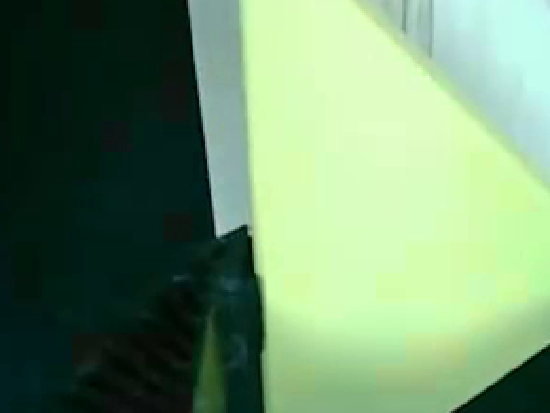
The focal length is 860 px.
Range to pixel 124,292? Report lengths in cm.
Looks like 16.3 cm.
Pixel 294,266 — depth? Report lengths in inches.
Looks like 4.7 in.
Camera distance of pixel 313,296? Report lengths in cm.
Its depth is about 12.0 cm.
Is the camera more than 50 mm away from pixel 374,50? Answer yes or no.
yes
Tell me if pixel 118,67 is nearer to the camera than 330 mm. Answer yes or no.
yes
